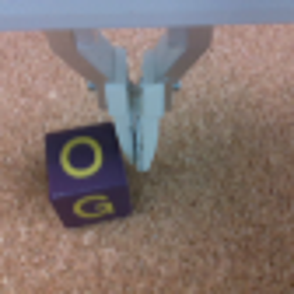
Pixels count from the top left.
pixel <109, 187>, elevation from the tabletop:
0.03m
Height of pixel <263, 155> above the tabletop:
0.00m
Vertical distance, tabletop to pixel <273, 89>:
0.00m
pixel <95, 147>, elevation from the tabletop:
0.03m
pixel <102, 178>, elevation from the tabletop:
0.03m
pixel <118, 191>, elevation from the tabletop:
0.03m
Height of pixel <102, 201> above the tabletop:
0.02m
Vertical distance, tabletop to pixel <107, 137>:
0.03m
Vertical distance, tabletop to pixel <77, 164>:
0.03m
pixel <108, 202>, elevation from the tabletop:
0.02m
